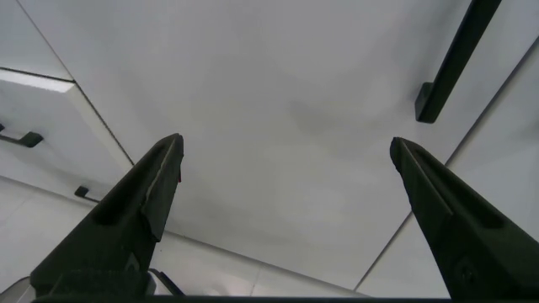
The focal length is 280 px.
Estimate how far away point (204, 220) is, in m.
0.517
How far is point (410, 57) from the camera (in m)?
0.188
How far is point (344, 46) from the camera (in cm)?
19.8
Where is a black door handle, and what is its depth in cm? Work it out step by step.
Location: (456, 58)
Endpoints: (446, 53), (466, 64)
Size in pixels = sqrt((466 - 446)^2 + (64 - 53)^2) = 23 px
Actual size: about 1.3 cm
Distance from the camera = focal length * actual size / size in pixels = 280 * 1.3 / 23 = 15.8 cm
